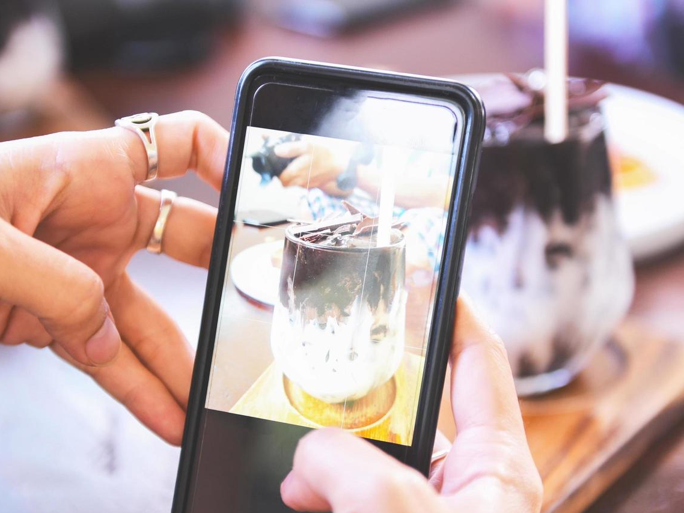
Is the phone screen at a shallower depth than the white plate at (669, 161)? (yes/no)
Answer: yes
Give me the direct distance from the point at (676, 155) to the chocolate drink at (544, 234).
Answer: 15.9cm
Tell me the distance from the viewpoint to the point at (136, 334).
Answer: 35.5cm
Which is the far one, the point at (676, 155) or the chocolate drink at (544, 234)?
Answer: the point at (676, 155)
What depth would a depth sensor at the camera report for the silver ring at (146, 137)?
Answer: 33.2cm
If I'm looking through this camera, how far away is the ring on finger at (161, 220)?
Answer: 35.5cm
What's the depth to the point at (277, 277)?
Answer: 29.9cm
